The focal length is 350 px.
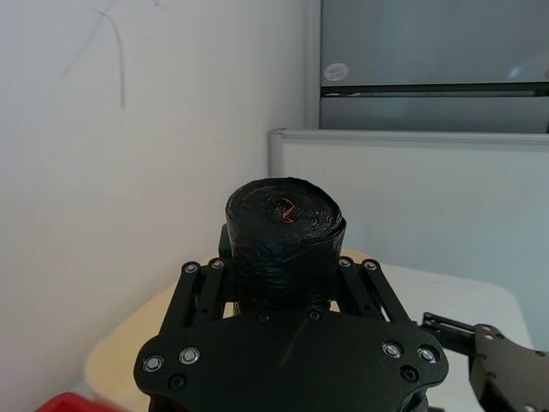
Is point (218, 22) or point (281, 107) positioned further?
point (281, 107)

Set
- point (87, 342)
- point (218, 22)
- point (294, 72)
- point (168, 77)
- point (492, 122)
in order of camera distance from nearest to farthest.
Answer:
1. point (87, 342)
2. point (168, 77)
3. point (218, 22)
4. point (294, 72)
5. point (492, 122)

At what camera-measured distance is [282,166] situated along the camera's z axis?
0.86 m

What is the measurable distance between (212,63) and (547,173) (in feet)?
2.17

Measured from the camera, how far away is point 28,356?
34.7cm

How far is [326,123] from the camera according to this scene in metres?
1.11

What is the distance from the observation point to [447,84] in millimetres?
978

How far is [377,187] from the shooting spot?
2.630ft

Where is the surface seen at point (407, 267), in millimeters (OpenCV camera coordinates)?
(315, 144, 833)

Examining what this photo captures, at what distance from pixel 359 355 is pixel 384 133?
70.5 cm

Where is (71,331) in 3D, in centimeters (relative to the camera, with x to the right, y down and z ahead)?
(-22.3, 13.8, 38.9)

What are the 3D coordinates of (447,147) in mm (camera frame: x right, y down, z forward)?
(358, -122, 723)

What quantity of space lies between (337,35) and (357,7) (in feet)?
0.29

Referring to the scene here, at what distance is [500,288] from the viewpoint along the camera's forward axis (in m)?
0.64

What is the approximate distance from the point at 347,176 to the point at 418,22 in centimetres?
50.6

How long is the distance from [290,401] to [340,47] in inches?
41.87

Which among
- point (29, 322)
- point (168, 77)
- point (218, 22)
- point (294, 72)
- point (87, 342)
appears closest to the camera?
point (29, 322)

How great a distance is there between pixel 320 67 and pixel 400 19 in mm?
251

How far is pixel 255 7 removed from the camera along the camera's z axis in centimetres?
64.5

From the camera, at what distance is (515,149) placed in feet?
2.23

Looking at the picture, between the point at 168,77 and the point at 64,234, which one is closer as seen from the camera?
the point at 64,234

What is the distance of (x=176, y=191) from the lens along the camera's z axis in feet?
1.72

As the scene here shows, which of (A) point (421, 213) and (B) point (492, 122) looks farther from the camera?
(B) point (492, 122)
